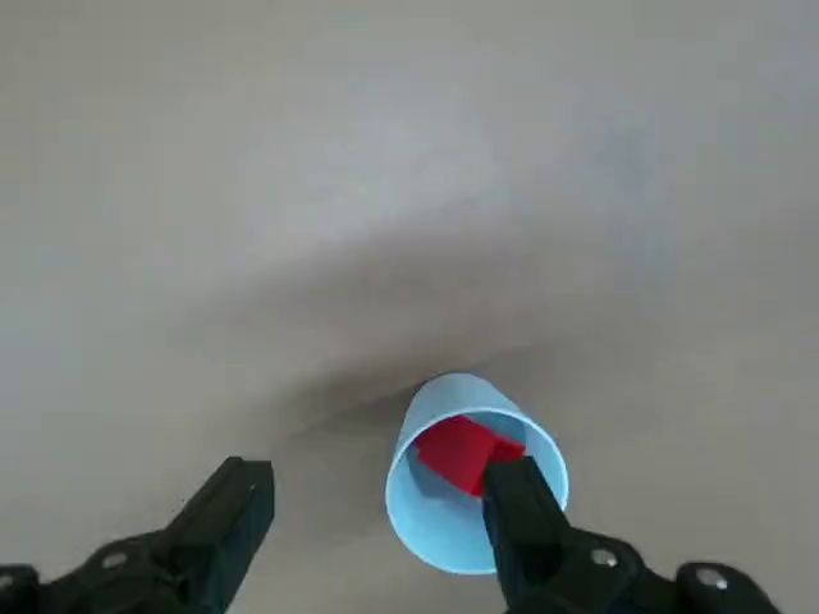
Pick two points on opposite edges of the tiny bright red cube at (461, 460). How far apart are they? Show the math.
True span ≈ 3.1 cm
Opposite edges: (451, 483), (480, 424)
Span in pixels = √((480 - 451)² + (483 - 424)²) = 66 px
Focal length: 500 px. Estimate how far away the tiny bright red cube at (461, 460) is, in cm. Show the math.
Depth = focal length × true span / span in pixels = 500 × 3.1 / 66 = 23.5 cm
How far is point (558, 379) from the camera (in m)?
0.285
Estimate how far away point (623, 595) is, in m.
0.083
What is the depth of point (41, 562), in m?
0.291
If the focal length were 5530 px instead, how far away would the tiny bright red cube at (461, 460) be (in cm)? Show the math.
Depth = focal length × true span / span in pixels = 5530 × 3.1 / 66 = 259.7 cm
